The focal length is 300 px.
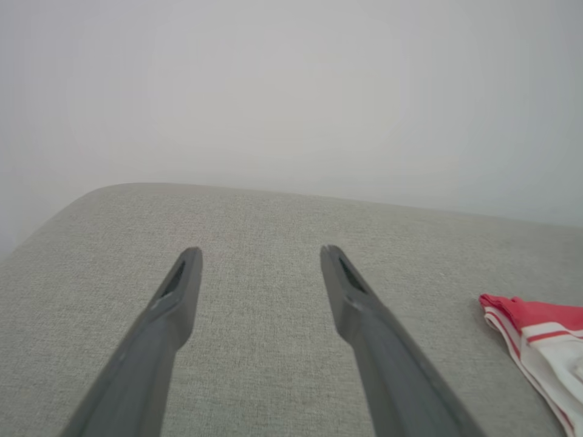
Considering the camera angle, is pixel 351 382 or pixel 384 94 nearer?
pixel 351 382

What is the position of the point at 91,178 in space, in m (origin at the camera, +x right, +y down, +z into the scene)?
(-0.423, -0.084, 0.582)

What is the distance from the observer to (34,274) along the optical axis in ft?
0.802

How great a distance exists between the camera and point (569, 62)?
0.504 m

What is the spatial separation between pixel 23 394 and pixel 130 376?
18.7 centimetres

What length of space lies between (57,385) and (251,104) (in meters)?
0.469

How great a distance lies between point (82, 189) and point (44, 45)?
0.915ft

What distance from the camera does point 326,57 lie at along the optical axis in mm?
478

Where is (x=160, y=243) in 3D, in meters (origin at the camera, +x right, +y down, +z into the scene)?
(-0.133, 0.025, 0.289)

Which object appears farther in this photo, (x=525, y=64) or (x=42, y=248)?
(x=525, y=64)

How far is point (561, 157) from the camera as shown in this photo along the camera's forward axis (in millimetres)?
607

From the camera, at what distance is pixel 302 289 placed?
0.254 m

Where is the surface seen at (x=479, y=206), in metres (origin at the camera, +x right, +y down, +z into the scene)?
(0.394, -0.027, 0.661)

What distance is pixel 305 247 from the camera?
301mm

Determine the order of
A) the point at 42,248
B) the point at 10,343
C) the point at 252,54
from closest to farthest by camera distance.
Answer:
the point at 10,343
the point at 42,248
the point at 252,54

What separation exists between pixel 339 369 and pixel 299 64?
451mm

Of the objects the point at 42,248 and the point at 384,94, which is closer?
the point at 42,248

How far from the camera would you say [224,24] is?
44.2 cm

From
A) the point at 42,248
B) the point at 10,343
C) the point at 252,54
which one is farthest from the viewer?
the point at 252,54

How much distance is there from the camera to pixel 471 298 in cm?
28.0

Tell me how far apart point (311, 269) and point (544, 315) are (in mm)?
186

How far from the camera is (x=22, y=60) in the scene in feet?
1.468

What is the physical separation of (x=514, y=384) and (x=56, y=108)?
0.726 metres
